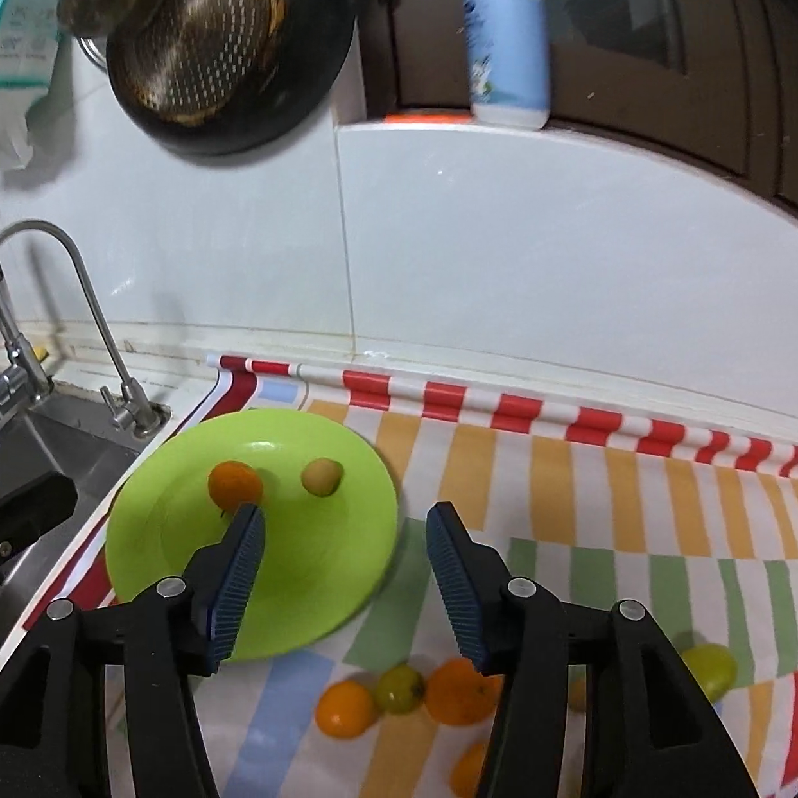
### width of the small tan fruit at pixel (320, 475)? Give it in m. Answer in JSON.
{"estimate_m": 0.03}

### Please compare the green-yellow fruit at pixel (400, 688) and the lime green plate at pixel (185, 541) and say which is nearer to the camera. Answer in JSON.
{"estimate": "green-yellow fruit"}

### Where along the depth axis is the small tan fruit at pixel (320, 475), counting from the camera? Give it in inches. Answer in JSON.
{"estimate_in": 11}

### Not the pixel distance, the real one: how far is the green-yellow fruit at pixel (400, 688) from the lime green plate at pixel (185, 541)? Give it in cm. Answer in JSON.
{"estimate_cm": 18}

